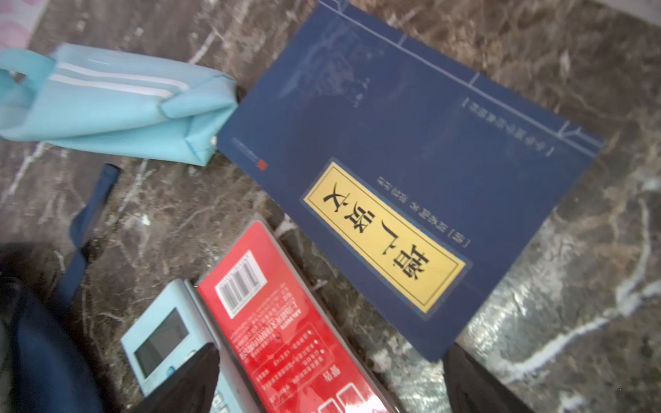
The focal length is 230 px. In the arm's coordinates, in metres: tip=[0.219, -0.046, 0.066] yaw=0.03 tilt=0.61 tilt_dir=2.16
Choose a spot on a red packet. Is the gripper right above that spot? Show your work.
Red packet: at (286, 322)
Spot straight below the gripper: (357, 293)
Offset right in the image ≈ -0.045 m
Offset up in the image ≈ -0.019 m
Image right, in the arm's axes = (cos(yaw), sin(yaw)) = (cos(0.03), sin(0.03)) = (1.000, 0.030)
Image up, in the arm's axes = (-sin(yaw), cos(yaw)) = (-0.030, 1.000)
Move = offset right × image right + offset up × image up = -0.045 × (1.000, 0.030) + (-0.019) × (-0.030, 1.000) = (-0.044, -0.020) m
Goal = tip + move = (0.219, -0.046) + (-0.044, -0.020) = (0.175, -0.066) m
Length of the move = √((-0.044)² + (-0.020)²) = 0.048 m
Lined up (within 0.02 m)? 0.048 ≥ 0.02, so no
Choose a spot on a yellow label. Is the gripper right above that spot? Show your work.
Yellow label: at (384, 237)
Spot straight below the gripper: (357, 293)
Offset right in the image ≈ 0.019 m
Offset up in the image ≈ 0.035 m
Image right, in the arm's axes = (cos(yaw), sin(yaw)) = (cos(0.03), sin(0.03)) = (1.000, 0.030)
Image up, in the arm's axes = (-sin(yaw), cos(yaw)) = (-0.030, 1.000)
Move = offset right × image right + offset up × image up = 0.019 × (1.000, 0.030) + 0.035 × (-0.030, 1.000) = (0.018, 0.036) m
Goal = tip + move = (0.219, -0.046) + (0.018, 0.036) = (0.237, -0.010) m
Length of the move = √(0.018² + 0.036²) = 0.040 m
Lined up (within 0.02 m)? 0.040 ≥ 0.02, so no
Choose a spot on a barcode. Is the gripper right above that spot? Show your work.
Barcode: at (240, 284)
Spot straight below the gripper: (357, 293)
Offset right in the image ≈ -0.084 m
Offset up in the image ≈ 0.001 m
Image right, in the arm's axes = (cos(yaw), sin(yaw)) = (cos(0.03), sin(0.03)) = (1.000, 0.030)
Image up, in the arm's axes = (-sin(yaw), cos(yaw)) = (-0.030, 1.000)
Move = offset right × image right + offset up × image up = -0.084 × (1.000, 0.030) + 0.001 × (-0.030, 1.000) = (-0.084, -0.002) m
Goal = tip + move = (0.219, -0.046) + (-0.084, -0.002) = (0.135, -0.048) m
Length of the move = √((-0.084)² + (-0.002)²) = 0.084 m
Lined up (within 0.02 m)? 0.084 ≥ 0.02, so no
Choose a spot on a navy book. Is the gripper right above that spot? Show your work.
Navy book: at (393, 143)
Spot straight below the gripper: (357, 293)
Offset right in the image ≈ 0.025 m
Offset up in the image ≈ 0.087 m
Image right, in the arm's axes = (cos(yaw), sin(yaw)) = (cos(0.03), sin(0.03)) = (1.000, 0.030)
Image up, in the arm's axes = (-sin(yaw), cos(yaw)) = (-0.030, 1.000)
Move = offset right × image right + offset up × image up = 0.025 × (1.000, 0.030) + 0.087 × (-0.030, 1.000) = (0.022, 0.088) m
Goal = tip + move = (0.219, -0.046) + (0.022, 0.088) = (0.241, 0.042) m
Length of the move = √(0.022² + 0.088²) = 0.091 m
Lined up (within 0.02 m)? 0.091 ≥ 0.02, so no
